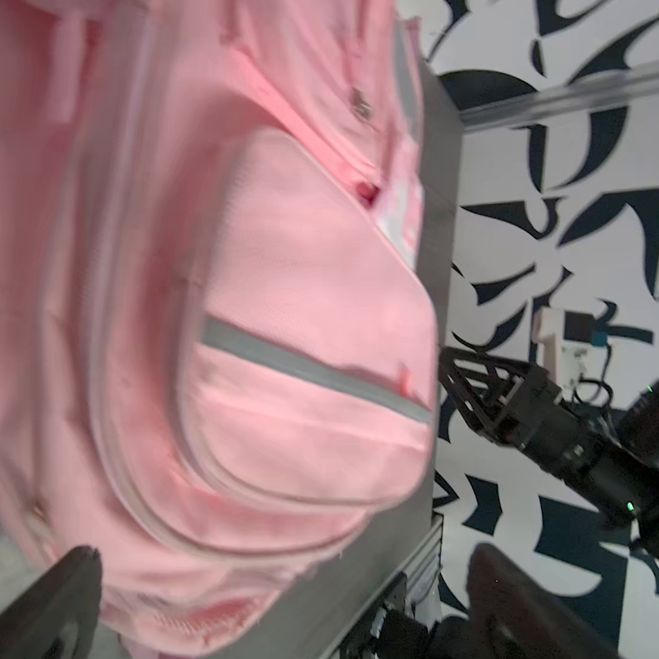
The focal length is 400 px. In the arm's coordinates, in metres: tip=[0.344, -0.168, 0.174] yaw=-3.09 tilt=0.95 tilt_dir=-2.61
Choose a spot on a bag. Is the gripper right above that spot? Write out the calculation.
Bag: at (250, 309)
Where the gripper would land: (113, 491)
Gap right in the picture ≈ 0.047 m
Gap up in the picture ≈ 0.058 m
Picture right, in the arm's axes = (cos(yaw), sin(yaw)) = (cos(-3.09), sin(-3.09)) = (-0.999, -0.052)
Picture up, in the arm's axes = (-sin(yaw), cos(yaw)) = (0.052, -0.999)
Move = gap right * picture right + gap up * picture up = 0.047 * (-0.999, -0.052) + 0.058 * (0.052, -0.999) = (-0.044, -0.060) m
Goal = tip + move = (0.344, -0.168) + (-0.044, -0.060) = (0.300, -0.228) m
Distance to move = sqrt((-0.044)^2 + (-0.060)^2) = 0.074 m
Lined up (within 0.02 m)? 0.074 >= 0.02, so no
